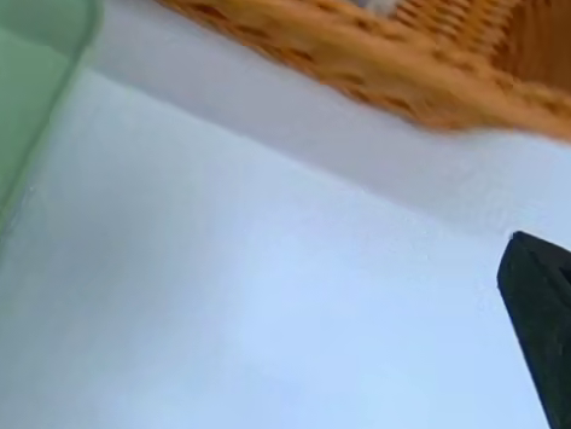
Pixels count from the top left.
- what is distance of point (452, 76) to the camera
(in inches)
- 11.8 inches
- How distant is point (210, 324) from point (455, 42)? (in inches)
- 7.1 inches
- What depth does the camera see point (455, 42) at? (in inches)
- 15.8 inches
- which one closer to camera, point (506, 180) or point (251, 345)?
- Point (251, 345)
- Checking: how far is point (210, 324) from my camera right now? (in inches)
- 13.1 inches
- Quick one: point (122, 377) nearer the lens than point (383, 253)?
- Yes
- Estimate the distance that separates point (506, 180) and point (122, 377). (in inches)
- 8.0 inches
